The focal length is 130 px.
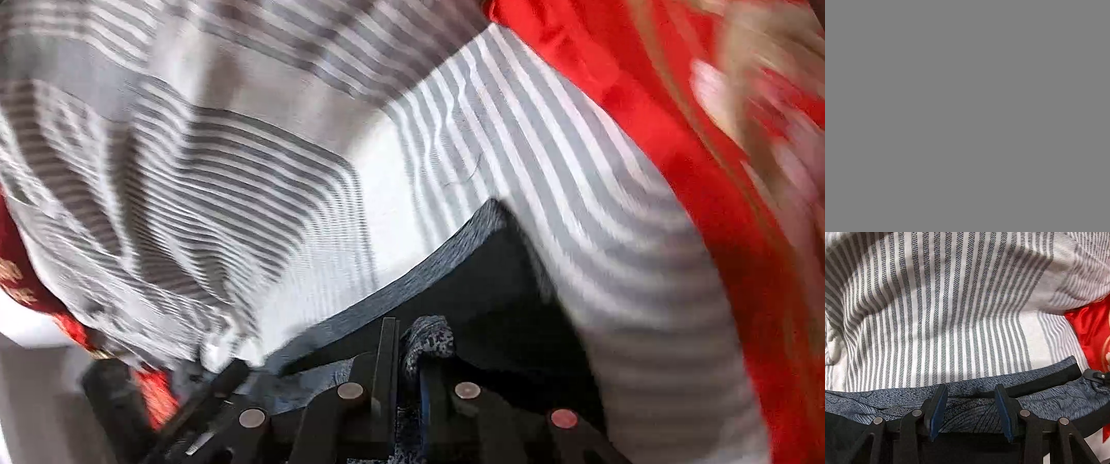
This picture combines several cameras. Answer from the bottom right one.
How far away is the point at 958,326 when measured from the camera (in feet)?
0.707

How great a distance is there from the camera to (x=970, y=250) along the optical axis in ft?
0.448

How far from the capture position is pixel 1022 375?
7.91 inches

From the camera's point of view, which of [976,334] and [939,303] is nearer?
[939,303]

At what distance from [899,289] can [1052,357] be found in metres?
0.286

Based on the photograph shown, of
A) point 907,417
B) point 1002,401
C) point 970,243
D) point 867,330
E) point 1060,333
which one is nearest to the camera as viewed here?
point 907,417

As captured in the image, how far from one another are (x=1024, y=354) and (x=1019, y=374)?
1.51 inches

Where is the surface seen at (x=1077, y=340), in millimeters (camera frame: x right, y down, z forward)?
(277, -21, 256)

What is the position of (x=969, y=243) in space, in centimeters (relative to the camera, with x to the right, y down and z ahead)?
(0.1, -12.8, 12.8)

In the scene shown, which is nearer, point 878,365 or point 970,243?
point 970,243

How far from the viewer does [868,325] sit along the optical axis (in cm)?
17.5

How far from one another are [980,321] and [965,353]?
0.199ft

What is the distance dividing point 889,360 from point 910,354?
3.8 cm

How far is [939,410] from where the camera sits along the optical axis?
0.087m

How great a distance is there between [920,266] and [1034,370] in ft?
0.767

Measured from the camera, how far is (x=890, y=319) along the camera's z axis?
0.594 ft

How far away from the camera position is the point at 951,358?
8.01 inches

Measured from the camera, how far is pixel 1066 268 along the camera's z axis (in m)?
0.164

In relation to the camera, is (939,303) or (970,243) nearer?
(970,243)

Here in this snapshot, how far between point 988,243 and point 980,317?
12.1 cm

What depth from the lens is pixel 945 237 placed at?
117 millimetres

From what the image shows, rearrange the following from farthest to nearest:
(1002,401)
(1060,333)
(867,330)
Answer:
1. (1060,333)
2. (867,330)
3. (1002,401)

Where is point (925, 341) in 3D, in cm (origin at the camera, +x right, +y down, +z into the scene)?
(-6.6, -1.0, 20.5)
